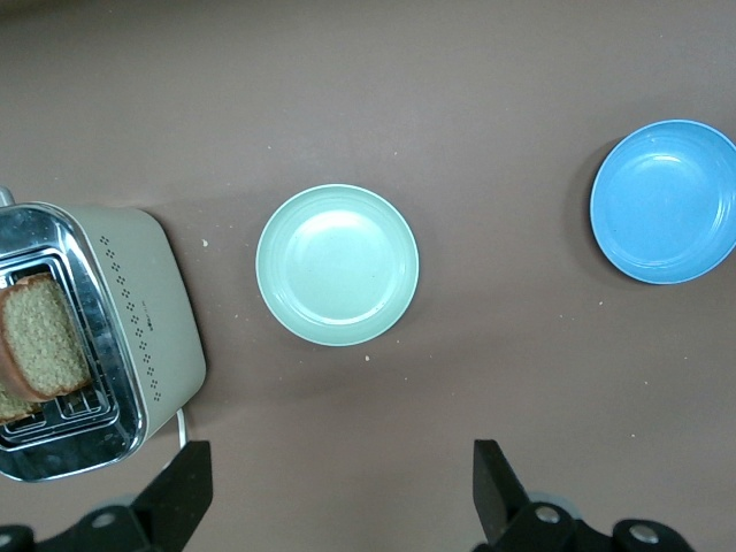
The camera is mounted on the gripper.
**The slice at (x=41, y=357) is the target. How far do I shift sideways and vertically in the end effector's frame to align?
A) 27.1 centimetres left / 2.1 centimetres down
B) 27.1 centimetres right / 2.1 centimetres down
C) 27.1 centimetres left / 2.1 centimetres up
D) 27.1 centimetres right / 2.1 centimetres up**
A)

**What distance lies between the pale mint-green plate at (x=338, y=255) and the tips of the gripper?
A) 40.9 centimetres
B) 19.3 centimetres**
A)

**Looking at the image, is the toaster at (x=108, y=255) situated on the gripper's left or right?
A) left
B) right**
A)

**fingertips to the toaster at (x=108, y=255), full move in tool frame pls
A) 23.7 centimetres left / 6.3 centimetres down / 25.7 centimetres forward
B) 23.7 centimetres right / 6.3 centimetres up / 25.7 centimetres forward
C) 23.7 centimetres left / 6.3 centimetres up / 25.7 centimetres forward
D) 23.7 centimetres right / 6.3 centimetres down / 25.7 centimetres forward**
C)

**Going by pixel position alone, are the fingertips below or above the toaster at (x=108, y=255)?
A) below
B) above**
A)

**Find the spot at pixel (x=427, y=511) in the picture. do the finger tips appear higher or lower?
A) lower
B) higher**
B)

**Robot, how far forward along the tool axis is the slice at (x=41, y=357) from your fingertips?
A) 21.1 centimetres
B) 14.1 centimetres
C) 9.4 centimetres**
A)

